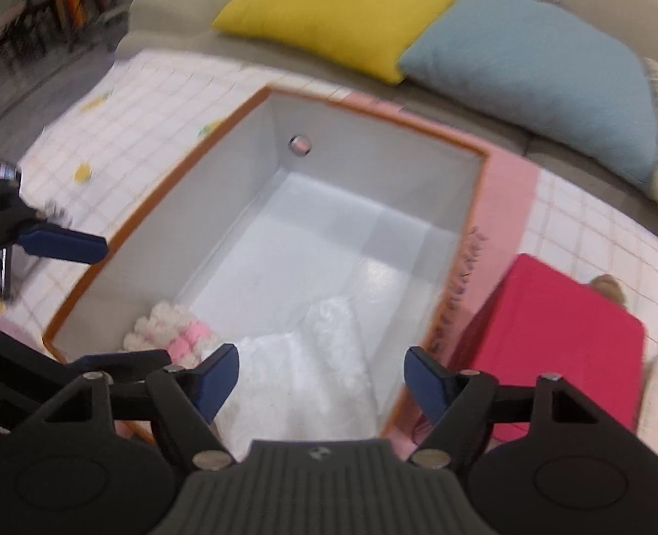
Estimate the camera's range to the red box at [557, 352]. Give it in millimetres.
173mm

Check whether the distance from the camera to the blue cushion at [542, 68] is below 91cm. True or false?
true

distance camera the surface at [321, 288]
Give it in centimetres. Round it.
32cm

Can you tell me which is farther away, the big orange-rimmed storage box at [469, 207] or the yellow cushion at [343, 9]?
the yellow cushion

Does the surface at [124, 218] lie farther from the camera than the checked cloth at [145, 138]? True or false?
false

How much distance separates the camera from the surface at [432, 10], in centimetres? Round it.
48cm

